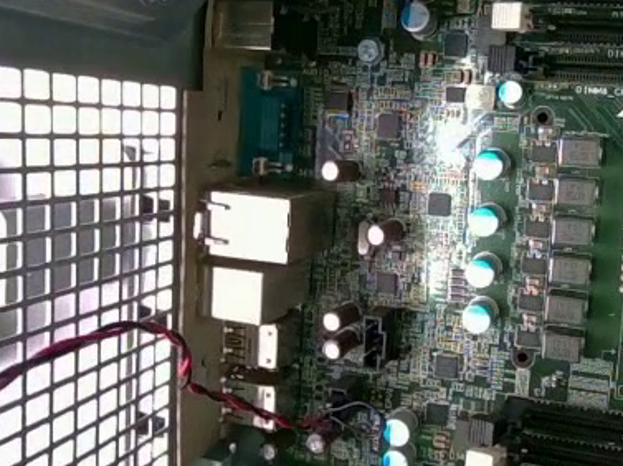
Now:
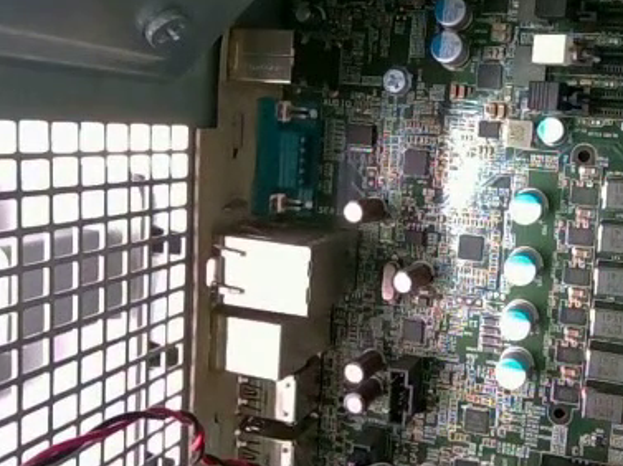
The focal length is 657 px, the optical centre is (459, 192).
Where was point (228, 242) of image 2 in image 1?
[214, 196]
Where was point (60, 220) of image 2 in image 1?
[59, 163]
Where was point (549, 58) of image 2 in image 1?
[506, 24]
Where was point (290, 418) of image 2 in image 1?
[272, 365]
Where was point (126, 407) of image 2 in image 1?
[119, 342]
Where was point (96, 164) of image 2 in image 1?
[92, 115]
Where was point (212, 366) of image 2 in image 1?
[199, 312]
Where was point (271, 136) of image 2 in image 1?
[254, 102]
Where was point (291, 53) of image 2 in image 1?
[271, 22]
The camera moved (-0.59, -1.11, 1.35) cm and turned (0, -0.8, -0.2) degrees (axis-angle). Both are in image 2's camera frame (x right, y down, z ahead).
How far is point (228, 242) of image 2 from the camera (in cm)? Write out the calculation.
In image 1: (214, 196)
Lens distortion: small
Corrected for the turn = (214, 196) rotated by (0, 0.8, 0.2) degrees = (224, 195)
Shift in y = 195 - 242 = -47 px
Pixels from centre = 195 - 192 = 3 px
Depth = (focal length * move down - pixels from centre * move ahead) / shift = (657 * (-1.11) - 3 * 1.35) / (-47) = (-729.27 - 4.05) / (-47) = -733.32 / (-47) = 15.6 cm
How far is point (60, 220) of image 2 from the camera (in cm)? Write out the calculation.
In image 1: (59, 163)
Lens distortion: small
Corrected for the turn = (59, 163) rotated by (0, 0.8, 0.2) degrees = (72, 162)
Shift in y = 162 - 220 = -58 px
Pixels from centre = 162 - 192 = -30 px
Depth = (focal length * move down - pixels from centre * move ahead) / shift = (657 * (-1.11) - (-30) * 1.35) / (-58) = (-729.27 - (-40.5)) / (-58) = -688.77 / (-58) = 11.9 cm
